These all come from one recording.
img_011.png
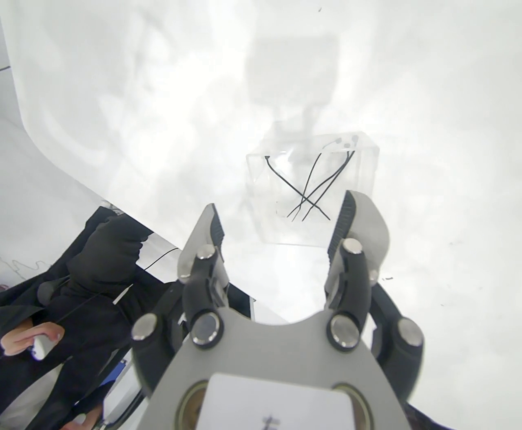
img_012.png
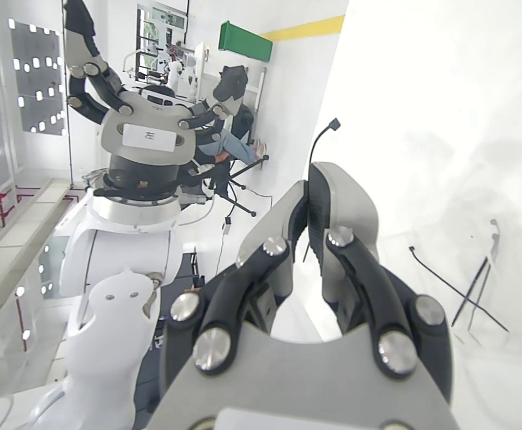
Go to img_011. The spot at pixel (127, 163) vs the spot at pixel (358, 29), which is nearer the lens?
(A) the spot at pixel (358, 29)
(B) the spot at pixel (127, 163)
(A) the spot at pixel (358, 29)
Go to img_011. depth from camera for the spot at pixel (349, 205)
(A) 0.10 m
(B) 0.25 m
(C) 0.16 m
(A) 0.10 m
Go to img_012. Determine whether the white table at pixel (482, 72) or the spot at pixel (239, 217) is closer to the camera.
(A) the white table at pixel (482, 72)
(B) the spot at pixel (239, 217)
(A) the white table at pixel (482, 72)
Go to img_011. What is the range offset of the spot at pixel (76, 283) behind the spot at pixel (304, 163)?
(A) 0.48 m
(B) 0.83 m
(A) 0.48 m
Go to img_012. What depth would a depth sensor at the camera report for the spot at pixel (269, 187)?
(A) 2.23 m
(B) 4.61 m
(A) 2.23 m
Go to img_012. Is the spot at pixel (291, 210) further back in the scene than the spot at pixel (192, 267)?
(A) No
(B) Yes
(A) No
